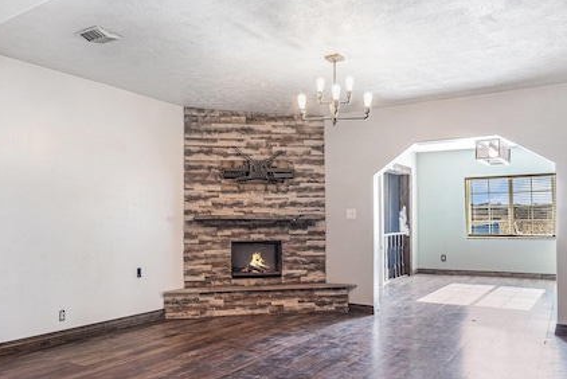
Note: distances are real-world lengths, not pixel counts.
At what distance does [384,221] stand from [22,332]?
7.06 metres

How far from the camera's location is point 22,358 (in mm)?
3931

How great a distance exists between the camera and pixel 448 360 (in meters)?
3.91

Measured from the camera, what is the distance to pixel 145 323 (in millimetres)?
5351

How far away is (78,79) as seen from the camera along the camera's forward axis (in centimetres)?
483

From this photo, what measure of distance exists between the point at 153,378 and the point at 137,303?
2070 mm

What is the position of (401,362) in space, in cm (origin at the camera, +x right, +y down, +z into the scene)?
(102, 151, 386)

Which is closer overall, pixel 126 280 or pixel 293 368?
pixel 293 368

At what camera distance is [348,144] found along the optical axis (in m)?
6.42

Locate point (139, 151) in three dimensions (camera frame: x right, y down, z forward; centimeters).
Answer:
(-180, -47, 551)

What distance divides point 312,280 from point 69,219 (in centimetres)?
335

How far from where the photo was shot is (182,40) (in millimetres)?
3827

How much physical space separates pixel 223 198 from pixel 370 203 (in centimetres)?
203

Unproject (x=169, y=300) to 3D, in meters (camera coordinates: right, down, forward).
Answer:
(-1.48, 1.44, 5.66)

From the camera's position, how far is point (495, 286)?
8.21 m

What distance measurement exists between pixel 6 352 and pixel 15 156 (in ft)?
6.07

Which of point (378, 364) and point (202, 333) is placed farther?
point (202, 333)

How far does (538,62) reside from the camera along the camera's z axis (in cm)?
447

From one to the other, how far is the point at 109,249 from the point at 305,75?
2.93 meters

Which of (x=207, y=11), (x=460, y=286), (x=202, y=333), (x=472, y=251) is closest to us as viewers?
(x=207, y=11)

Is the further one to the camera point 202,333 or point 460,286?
point 460,286

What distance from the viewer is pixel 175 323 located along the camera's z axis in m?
5.39

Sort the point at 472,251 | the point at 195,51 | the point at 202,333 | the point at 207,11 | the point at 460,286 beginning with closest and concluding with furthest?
the point at 207,11
the point at 195,51
the point at 202,333
the point at 460,286
the point at 472,251
